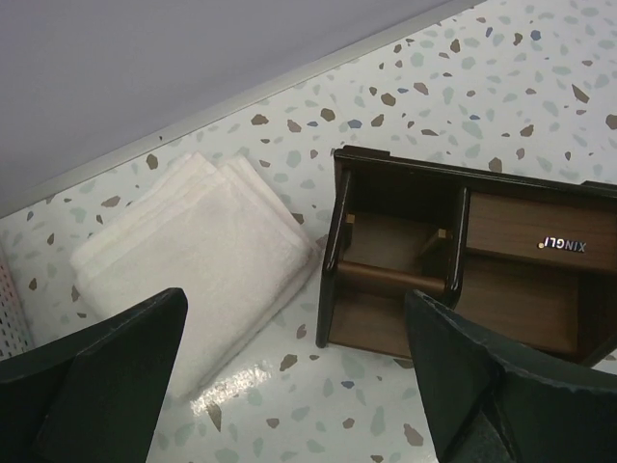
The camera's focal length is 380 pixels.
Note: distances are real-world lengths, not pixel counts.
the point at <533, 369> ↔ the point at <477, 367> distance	1.4 cm
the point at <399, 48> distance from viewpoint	44.6 cm
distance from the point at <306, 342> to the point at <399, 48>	35.4 cm
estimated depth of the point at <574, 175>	38.3 cm
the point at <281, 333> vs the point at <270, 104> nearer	The point at <281, 333>
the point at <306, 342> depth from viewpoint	34.7 cm
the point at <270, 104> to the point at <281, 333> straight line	25.6 cm
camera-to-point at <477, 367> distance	8.5 cm
